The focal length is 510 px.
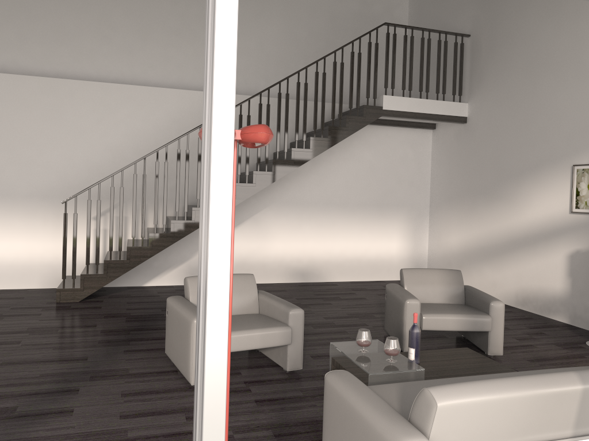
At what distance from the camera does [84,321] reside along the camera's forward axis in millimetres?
5569

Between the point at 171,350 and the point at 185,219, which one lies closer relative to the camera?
the point at 171,350

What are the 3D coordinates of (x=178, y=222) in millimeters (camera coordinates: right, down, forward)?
(-1552, 291, 6824)

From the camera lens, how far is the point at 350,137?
8.62 m

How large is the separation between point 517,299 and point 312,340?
11.3ft

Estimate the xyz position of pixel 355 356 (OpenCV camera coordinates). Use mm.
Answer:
(426, 1087, 3543)

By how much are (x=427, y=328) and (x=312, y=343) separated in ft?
3.71

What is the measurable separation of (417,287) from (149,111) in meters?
4.73

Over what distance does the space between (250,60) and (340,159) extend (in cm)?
245

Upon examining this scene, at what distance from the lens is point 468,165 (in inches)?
318

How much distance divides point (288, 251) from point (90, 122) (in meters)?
3.61

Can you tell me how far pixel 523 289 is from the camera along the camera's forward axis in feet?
22.6

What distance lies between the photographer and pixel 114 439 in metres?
2.98

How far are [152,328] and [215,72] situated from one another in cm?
465

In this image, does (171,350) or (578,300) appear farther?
(578,300)

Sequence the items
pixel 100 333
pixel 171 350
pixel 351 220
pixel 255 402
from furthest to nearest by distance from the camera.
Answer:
pixel 351 220 → pixel 100 333 → pixel 171 350 → pixel 255 402

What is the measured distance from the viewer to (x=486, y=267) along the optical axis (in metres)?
7.60

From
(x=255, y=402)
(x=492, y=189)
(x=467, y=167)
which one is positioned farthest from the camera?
(x=467, y=167)

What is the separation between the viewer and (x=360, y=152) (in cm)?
869

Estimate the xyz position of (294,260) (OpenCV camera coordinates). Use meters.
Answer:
(0.00, 0.98, 8.38)

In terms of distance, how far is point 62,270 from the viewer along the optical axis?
6419mm

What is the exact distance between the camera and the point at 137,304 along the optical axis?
21.2 feet
